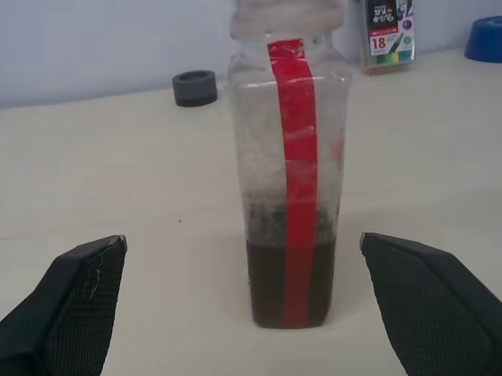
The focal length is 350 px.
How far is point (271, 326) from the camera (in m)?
0.184
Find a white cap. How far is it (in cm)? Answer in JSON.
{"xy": [257, 18], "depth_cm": 12.1}
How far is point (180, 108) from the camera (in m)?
0.507
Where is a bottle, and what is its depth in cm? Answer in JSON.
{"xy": [289, 76], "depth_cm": 12.1}
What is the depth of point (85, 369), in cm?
7.2
